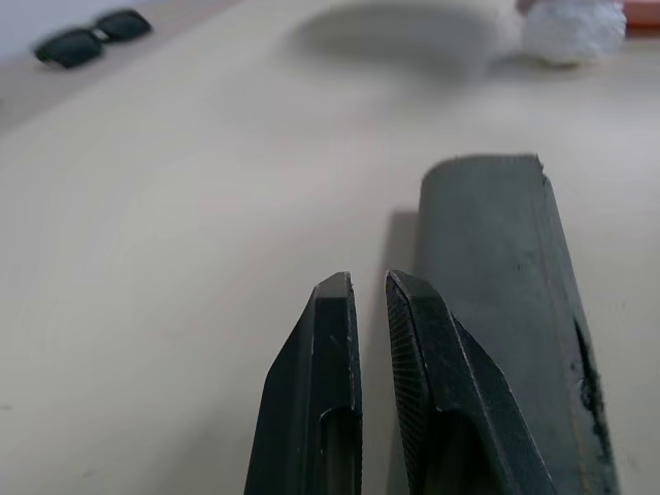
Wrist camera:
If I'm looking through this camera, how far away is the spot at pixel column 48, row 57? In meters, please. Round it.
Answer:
about 0.44 m
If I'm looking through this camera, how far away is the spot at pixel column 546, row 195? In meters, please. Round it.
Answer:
about 0.16 m
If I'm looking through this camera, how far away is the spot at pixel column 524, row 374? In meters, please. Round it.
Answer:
about 0.11 m
